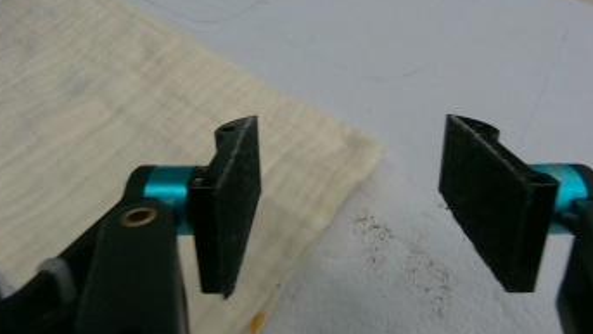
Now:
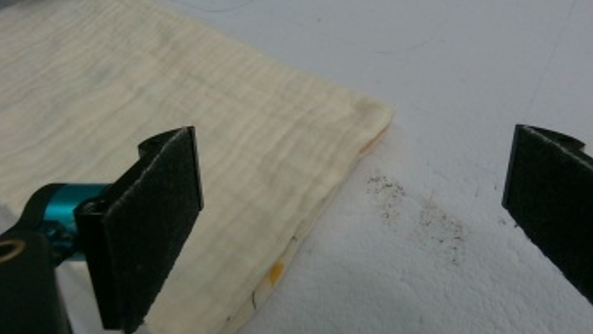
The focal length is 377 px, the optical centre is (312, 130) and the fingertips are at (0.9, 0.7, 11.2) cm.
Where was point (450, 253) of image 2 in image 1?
[436, 303]
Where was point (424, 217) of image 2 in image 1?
[411, 262]
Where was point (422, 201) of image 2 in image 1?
[410, 245]
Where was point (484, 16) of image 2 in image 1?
[477, 45]
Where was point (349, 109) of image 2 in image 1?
[339, 143]
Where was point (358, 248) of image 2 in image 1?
[343, 295]
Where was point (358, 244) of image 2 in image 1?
[343, 291]
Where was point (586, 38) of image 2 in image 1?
[576, 75]
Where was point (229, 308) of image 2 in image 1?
out of view
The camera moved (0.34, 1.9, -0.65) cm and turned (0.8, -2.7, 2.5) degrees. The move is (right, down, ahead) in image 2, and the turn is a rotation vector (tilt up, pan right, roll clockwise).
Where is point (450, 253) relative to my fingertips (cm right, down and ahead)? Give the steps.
Match in image 1: (436, 303)
Lens distortion: small
Corrected for the turn = (436, 303) rotated by (-0.8, 2.7, -2.5) degrees = (465, 306)
Shift in y = 306 − 253 = 53 px
Pixels from centre = 306 − 130 = 176 px
Depth = (focal length × move down − pixels from centre × move ahead) / shift = (377 × 1.9 − 176 × (-0.65)) / 53 = (716.3 − (-114.4)) / 53 = 830.7 / 53 = 15.7 cm
Right of the camera = (x − centre x) × depth / focal length = (450 − 312) × 15.7 / 377 = 5.7 cm
Down from the camera = (y − centre y) × depth / focal length = (253 − 130) × 15.7 / 377 = 5.1 cm
From the fingertips = (right, down, depth) − fingertips = (5.7, 5.1, 15.7) − (0.9, 0.7, 11.2) = (4.8, 4.4, 4.5) cm
Between the fingers? no
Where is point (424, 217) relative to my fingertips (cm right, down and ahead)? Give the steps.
Match in image 1: (411, 262)
Lens distortion: small
Corrected for the turn = (411, 262) rotated by (-0.8, 2.7, -2.5) degrees = (437, 265)
Shift in y = 265 − 217 = 48 px
Pixels from centre = 265 − 130 = 135 px
Depth = (focal length × move down − pixels from centre × move ahead) / shift = (377 × 1.9 − 135 × (-0.65)) / 48 = (716.3 − (-87.75)) / 48 = 804.05 / 48 = 16.8 cm
Right of the camera = (x − centre x) × depth / focal length = (424 − 312) × 16.8 / 377 = 5.0 cm
Down from the camera = (y − centre y) × depth / focal length = (217 − 130) × 16.8 / 377 = 3.9 cm
From the fingertips = (right, down, depth) − fingertips = (5.0, 3.9, 16.8) − (0.9, 0.7, 11.2) = (4.1, 3.2, 5.6) cm
Between the fingers? no
